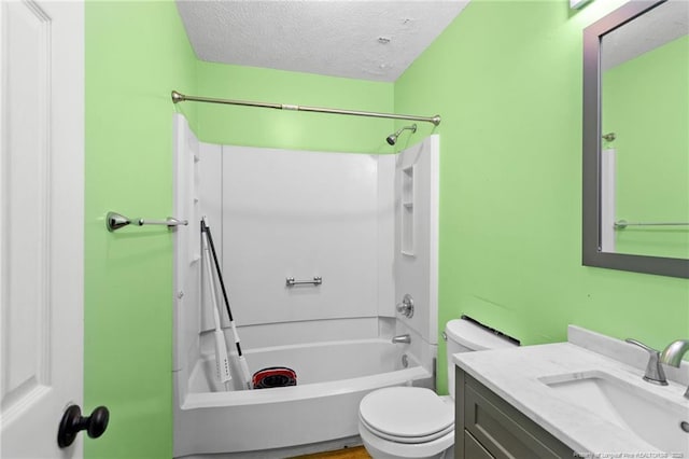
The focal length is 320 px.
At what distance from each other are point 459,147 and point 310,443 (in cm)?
185

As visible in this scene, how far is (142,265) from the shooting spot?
4.15ft

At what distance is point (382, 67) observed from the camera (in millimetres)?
2467

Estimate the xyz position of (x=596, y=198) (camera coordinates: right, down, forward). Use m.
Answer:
(0.82, -0.10, 1.05)

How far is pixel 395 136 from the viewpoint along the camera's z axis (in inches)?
90.4

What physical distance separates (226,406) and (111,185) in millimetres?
1271

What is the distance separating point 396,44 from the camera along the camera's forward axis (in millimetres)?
2137

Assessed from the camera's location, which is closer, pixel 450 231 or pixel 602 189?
pixel 602 189

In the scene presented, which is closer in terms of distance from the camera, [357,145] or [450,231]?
[450,231]

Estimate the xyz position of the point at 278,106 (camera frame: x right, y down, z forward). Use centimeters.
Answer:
(-37, -68, 179)

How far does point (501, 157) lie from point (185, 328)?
6.07 ft

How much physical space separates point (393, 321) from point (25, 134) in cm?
256

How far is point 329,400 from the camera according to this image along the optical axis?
5.86 ft

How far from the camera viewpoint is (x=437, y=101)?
206 centimetres

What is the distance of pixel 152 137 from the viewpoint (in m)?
1.36

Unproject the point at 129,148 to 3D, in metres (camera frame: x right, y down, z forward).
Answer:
(-0.75, -0.28, 1.13)

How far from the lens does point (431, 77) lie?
84.2 inches

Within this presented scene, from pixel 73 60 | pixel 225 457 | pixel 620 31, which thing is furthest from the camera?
pixel 225 457

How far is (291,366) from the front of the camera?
249 cm

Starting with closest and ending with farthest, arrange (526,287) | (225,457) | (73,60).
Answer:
(73,60), (526,287), (225,457)

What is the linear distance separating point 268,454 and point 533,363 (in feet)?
5.05

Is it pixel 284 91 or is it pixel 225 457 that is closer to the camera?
pixel 225 457

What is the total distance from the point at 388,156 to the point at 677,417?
2229mm
